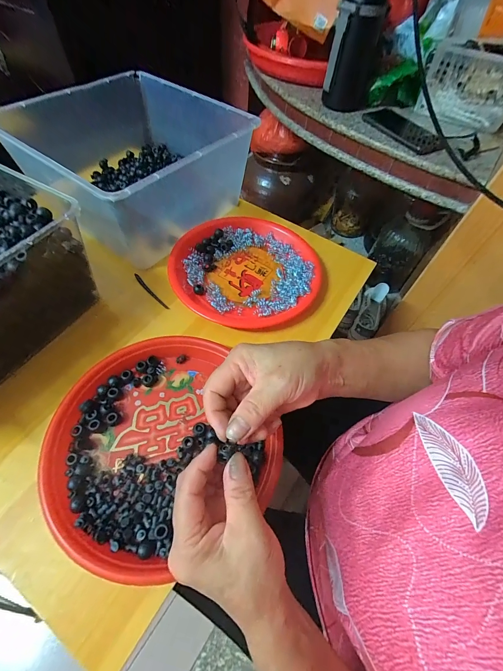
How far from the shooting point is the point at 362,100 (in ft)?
2.158

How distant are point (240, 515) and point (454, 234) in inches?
24.57

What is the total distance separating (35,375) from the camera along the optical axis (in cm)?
35.6

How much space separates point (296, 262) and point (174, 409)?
0.293 metres

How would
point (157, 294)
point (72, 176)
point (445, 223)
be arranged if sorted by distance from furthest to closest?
point (445, 223)
point (157, 294)
point (72, 176)

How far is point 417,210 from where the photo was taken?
861mm

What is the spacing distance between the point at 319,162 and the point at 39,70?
0.850 m

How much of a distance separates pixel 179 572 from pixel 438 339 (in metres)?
0.315

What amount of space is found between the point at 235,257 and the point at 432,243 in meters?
0.741

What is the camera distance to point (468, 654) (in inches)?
5.52

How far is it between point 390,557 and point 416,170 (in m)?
0.638

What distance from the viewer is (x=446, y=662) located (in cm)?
14.2

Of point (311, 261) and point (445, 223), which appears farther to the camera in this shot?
point (445, 223)

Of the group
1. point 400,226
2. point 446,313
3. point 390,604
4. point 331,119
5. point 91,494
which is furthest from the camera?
point 400,226

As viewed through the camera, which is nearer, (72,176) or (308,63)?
(72,176)

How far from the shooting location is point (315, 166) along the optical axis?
110.5cm

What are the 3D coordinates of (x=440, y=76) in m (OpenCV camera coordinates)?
(0.391, -0.536, 0.612)

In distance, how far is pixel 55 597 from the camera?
257 millimetres

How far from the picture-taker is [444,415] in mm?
204

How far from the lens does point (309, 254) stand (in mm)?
489

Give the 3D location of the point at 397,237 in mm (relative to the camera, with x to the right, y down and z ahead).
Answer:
(472, -317, 956)

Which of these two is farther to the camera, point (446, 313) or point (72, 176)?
point (446, 313)

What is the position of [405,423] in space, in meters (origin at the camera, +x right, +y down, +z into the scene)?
(0.117, 0.067, 0.224)
